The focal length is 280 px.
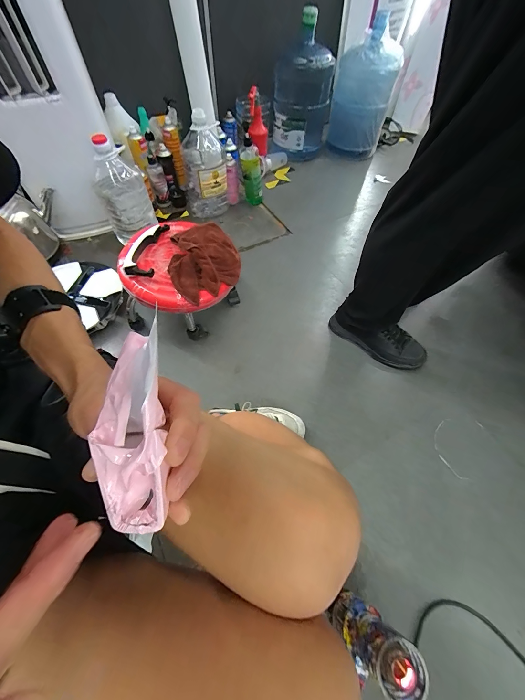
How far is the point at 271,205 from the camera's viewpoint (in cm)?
125.2

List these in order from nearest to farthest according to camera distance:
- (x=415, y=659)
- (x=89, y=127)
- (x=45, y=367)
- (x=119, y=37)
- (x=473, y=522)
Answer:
(x=45, y=367), (x=415, y=659), (x=473, y=522), (x=89, y=127), (x=119, y=37)

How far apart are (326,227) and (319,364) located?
2.291 ft

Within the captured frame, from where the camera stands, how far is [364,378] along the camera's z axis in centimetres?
77.5

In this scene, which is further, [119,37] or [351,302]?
[119,37]

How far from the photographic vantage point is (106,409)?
0.536 ft

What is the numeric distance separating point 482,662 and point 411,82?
96.00 inches

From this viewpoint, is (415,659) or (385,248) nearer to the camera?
(415,659)

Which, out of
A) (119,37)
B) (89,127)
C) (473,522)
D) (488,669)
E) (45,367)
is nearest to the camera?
(45,367)

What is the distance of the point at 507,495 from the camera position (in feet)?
2.056

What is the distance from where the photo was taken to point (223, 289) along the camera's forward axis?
0.748 meters

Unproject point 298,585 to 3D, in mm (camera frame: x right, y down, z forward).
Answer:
(23, 150, 177)

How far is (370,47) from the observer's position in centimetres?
112.2

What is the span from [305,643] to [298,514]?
0.076 m

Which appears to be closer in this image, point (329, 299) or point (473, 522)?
point (473, 522)

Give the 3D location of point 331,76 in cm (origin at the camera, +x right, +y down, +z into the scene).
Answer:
(31.1, -123.4, 124.6)

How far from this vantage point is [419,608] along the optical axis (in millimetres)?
510

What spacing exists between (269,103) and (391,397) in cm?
144.2

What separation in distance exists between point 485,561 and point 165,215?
1.456 metres

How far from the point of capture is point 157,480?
151 millimetres

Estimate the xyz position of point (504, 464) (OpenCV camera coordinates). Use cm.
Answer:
(57.4, 27.2, 65.3)

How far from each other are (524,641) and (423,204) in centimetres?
79.8

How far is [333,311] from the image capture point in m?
0.907
